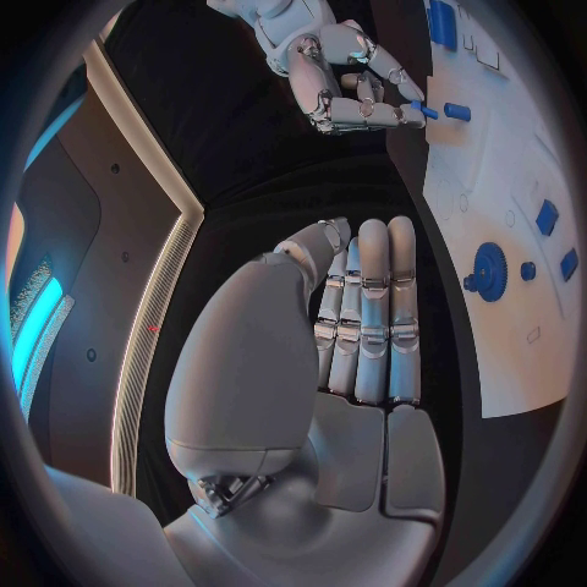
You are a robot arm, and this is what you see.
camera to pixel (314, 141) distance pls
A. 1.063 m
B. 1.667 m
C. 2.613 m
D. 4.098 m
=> A. 1.063 m
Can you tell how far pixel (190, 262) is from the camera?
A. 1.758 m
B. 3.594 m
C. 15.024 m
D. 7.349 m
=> A. 1.758 m
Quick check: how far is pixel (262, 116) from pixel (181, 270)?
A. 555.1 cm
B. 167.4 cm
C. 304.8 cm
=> B. 167.4 cm
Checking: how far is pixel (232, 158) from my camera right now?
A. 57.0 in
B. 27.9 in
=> A. 57.0 in
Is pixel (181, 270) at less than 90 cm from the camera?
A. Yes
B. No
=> B. No
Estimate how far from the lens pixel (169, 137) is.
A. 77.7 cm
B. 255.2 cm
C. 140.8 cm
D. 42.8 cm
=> C. 140.8 cm
